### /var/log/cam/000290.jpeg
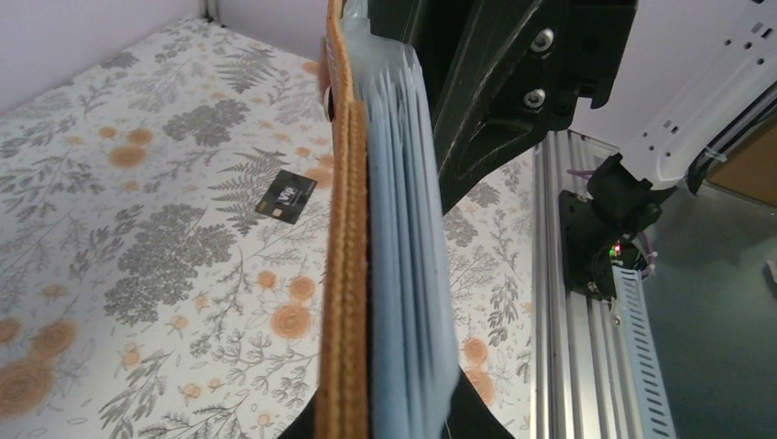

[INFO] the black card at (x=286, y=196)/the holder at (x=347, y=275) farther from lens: The black card
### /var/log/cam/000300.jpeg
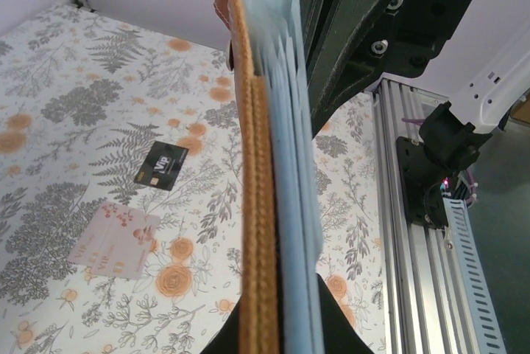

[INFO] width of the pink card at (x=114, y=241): 55 mm
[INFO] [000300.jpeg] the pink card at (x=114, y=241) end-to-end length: 85 mm
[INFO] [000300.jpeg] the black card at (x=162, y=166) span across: 54 mm
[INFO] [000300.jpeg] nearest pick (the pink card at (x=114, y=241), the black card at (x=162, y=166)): The pink card
